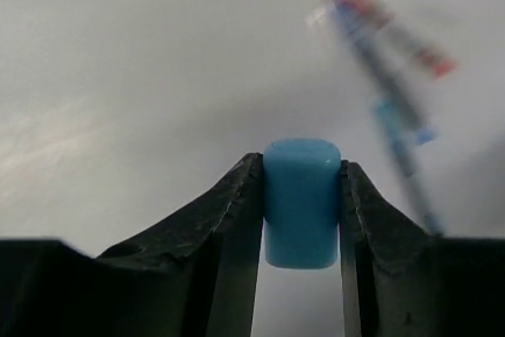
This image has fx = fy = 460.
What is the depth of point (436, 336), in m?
0.035
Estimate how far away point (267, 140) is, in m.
0.282
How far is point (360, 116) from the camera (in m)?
0.307
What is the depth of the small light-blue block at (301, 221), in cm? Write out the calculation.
Real size ≈ 4.0 cm
Opposite edges: (301, 139), (301, 268)
Size in the image = 268 − 139 = 129 px
Depth = focal length × real size ÷ size in the image = 460 × 4.0 ÷ 129 = 14.3 cm
